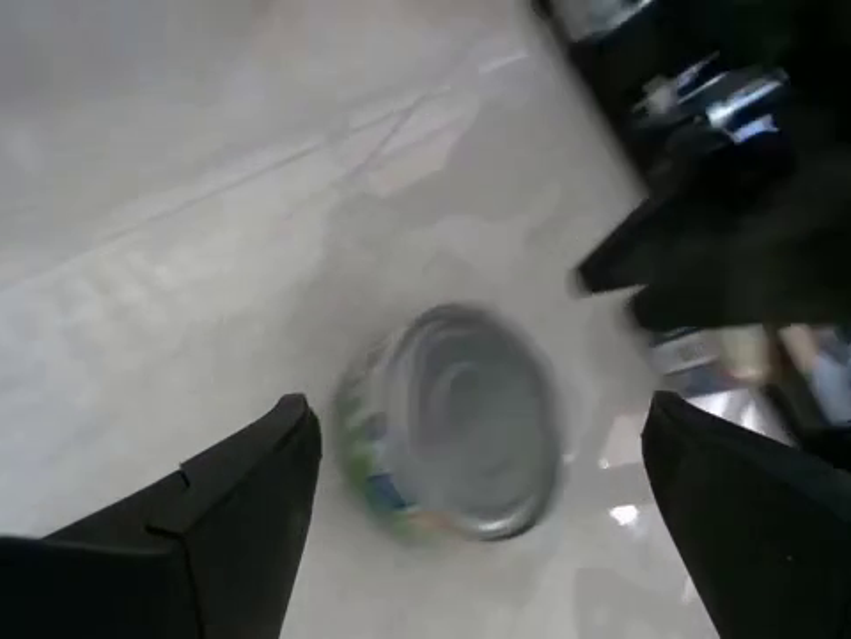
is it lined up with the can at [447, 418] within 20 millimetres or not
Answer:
No
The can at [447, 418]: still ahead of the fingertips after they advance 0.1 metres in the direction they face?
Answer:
No
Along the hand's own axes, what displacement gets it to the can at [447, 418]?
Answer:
Left: 4 millimetres / down: 40 millimetres / forward: 74 millimetres
